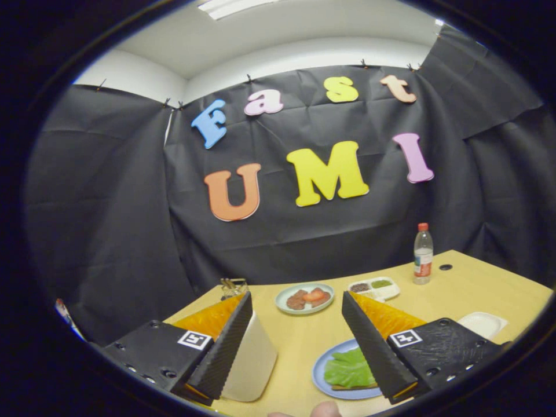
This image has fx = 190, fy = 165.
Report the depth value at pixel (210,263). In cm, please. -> Maybe 95.1cm.
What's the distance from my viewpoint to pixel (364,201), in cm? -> It's about 82.3cm away.
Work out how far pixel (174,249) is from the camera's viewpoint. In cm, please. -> The depth is 89.9cm.
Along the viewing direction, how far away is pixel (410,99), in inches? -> Looks like 27.6in.
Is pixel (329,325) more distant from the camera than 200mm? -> Yes
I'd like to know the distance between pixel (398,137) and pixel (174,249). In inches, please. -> I get 55.0in.
